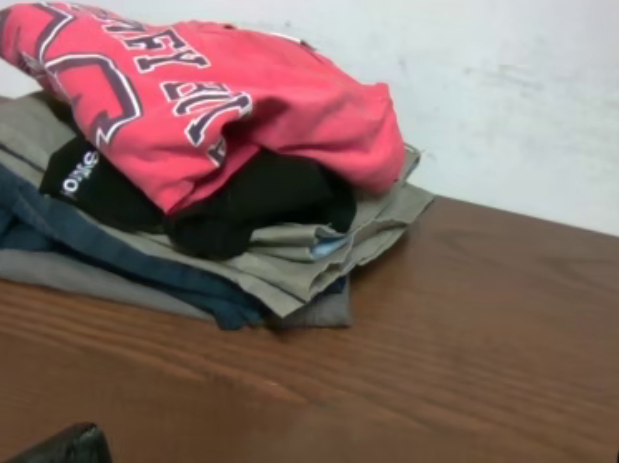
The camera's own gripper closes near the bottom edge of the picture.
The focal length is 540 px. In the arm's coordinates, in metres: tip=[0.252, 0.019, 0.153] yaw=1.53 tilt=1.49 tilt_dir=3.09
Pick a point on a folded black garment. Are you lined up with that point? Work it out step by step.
Folded black garment: pixel (256, 199)
Where the gripper would land if lowered vertically: below the picture
Error right in the picture ~ -0.055 m
Error up in the picture ~ 0.251 m
Picture right, in the arm's axes = (cos(yaw), sin(yaw)) = (cos(1.53), sin(1.53)) = (0.041, 0.999)
Picture up, in the arm's axes = (-sin(yaw), cos(yaw)) = (-0.999, 0.041)
Move = error right * picture right + error up * picture up = -0.055 * (0.041, 0.999) + 0.251 * (-0.999, 0.041) = (-0.253, -0.045) m
Goal = tip + move = (0.252, 0.019) + (-0.253, -0.045) = (-0.001, -0.026) m
Distance to move = sqrt((-0.253)**2 + (-0.045)**2) = 0.257 m
Lined up (within 0.02 m)? 0.257 >= 0.02, so no
